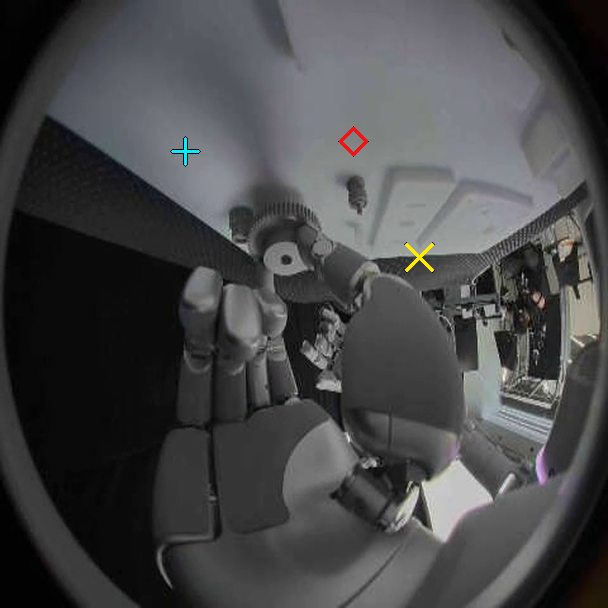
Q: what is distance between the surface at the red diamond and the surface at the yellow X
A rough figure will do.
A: roughly 243 millimetres
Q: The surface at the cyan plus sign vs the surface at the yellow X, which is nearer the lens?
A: That would be the surface at the cyan plus sign.
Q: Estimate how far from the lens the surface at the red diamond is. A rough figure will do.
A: 77 millimetres, roughly.
